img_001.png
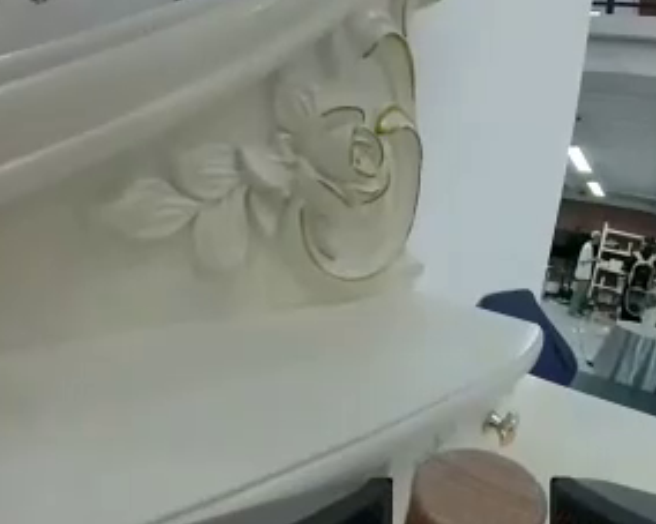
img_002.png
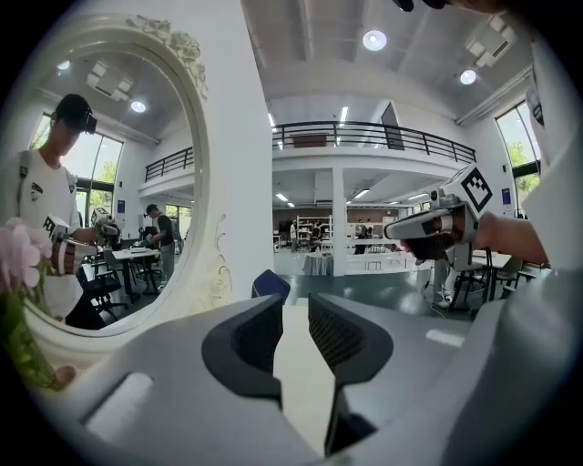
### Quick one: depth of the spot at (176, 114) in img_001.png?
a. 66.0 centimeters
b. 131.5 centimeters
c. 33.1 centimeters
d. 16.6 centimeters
d

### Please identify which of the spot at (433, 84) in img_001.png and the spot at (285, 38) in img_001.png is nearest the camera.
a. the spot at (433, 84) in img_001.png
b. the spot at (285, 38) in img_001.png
b

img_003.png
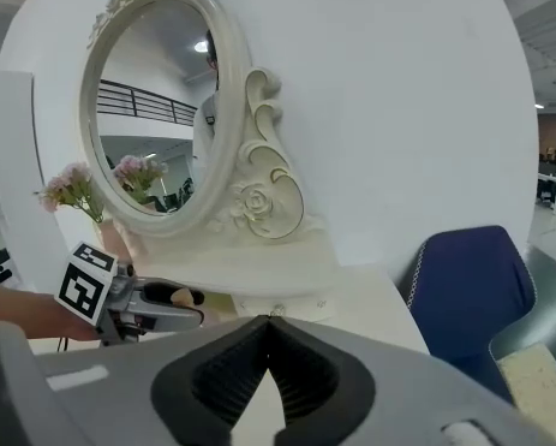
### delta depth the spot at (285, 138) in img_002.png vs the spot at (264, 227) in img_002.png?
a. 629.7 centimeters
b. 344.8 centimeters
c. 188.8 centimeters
c

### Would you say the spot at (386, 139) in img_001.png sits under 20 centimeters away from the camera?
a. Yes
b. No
b

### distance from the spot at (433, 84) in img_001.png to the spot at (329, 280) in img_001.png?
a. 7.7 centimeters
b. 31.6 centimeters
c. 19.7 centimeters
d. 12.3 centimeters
c

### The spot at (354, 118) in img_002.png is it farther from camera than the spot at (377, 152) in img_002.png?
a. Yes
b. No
a

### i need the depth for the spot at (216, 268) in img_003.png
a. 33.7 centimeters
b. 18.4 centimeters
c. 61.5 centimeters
a

